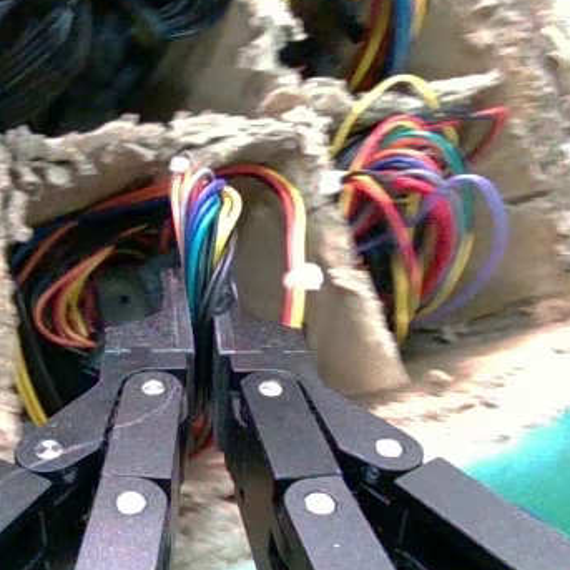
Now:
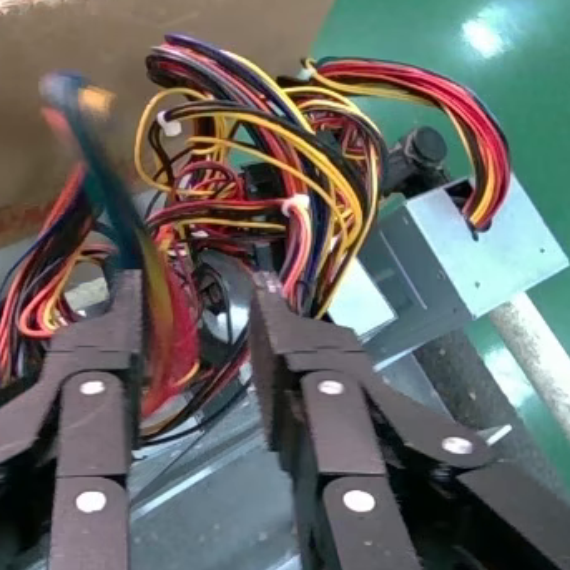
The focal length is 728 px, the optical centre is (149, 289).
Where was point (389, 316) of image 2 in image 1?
out of view
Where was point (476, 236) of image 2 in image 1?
out of view
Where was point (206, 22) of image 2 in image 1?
hidden
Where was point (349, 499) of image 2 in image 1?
on the gripper
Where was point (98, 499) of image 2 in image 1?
on the gripper
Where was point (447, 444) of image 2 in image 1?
on the gripper
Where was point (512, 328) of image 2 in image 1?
out of view
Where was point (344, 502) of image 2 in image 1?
on the gripper
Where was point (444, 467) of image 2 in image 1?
on the gripper
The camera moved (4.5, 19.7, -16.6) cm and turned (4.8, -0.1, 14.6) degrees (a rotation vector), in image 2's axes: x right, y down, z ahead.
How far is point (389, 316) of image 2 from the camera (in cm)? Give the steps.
In image 1: out of view, so can't triangulate
Depth by eye ~ 32.6 cm
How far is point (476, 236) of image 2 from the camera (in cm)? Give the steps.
In image 1: out of view, so can't triangulate
Depth by eye ~ 35.4 cm
